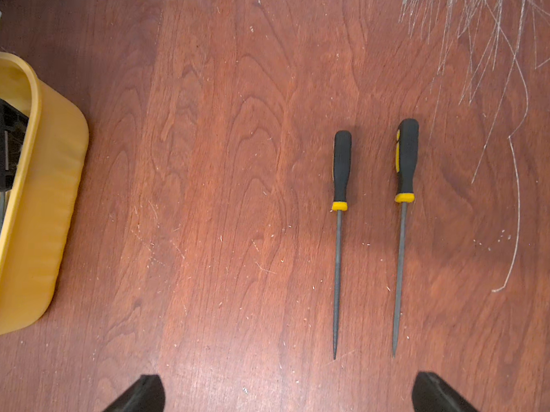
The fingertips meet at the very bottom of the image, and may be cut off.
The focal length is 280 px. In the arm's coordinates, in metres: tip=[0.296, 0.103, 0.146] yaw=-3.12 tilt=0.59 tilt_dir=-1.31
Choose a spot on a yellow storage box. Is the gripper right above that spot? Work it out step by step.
Yellow storage box: at (34, 221)
Spot straight below the gripper: (318, 320)
Gap right in the picture ≈ -0.246 m
Gap up in the picture ≈ 0.077 m
Picture right, in the arm's axes = (cos(yaw), sin(yaw)) = (cos(-3.12), sin(-3.12)) = (-1.000, -0.022)
Picture up, in the arm's axes = (-sin(yaw), cos(yaw)) = (0.022, -1.000)
Move = gap right × picture right + gap up × picture up = -0.246 × (-1.000, -0.022) + 0.077 × (0.022, -1.000) = (0.248, -0.072) m
Goal = tip + move = (0.296, 0.103) + (0.248, -0.072) = (0.544, 0.031) m
Length of the move = √(0.248² + (-0.072)²) = 0.258 m
Lined up (within 0.02 m)? 0.258 ≥ 0.02, so no
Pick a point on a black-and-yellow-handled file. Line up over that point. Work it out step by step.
Black-and-yellow-handled file: at (342, 148)
Spot straight below the gripper: (318, 320)
Gap right in the picture ≈ 0.021 m
Gap up in the picture ≈ 0.130 m
Picture right, in the arm's axes = (cos(yaw), sin(yaw)) = (cos(-3.12), sin(-3.12)) = (-1.000, -0.022)
Picture up, in the arm's axes = (-sin(yaw), cos(yaw)) = (0.022, -1.000)
Move = gap right × picture right + gap up × picture up = 0.021 × (-1.000, -0.022) + 0.130 × (0.022, -1.000) = (-0.018, -0.130) m
Goal = tip + move = (0.296, 0.103) + (-0.018, -0.130) = (0.278, -0.027) m
Length of the move = √((-0.018)² + (-0.130)²) = 0.131 m
Lined up before moving (within 0.02 m)? 0.131 ≥ 0.02, so no
